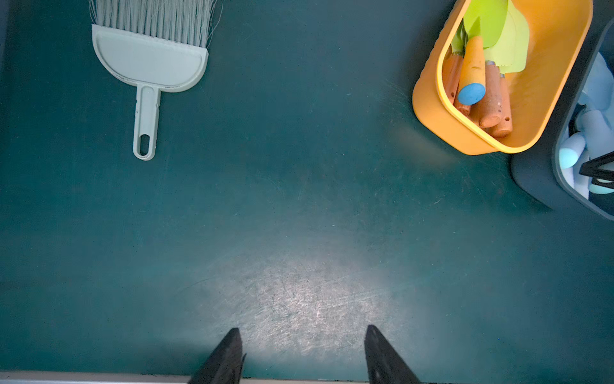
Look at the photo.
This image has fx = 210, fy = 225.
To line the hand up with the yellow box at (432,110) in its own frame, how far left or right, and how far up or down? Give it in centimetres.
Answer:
Right 16.4 centimetres, then up 6.3 centimetres.
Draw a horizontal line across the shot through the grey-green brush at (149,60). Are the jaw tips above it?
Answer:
No.
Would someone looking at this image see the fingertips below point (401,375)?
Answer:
No.
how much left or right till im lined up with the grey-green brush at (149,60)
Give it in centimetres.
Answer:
Left 17.7 centimetres.
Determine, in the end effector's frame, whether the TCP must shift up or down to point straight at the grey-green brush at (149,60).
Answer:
Up.
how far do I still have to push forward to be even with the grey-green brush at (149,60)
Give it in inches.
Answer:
8.9 inches.
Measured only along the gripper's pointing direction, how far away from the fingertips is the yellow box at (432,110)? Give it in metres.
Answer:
0.230 metres.
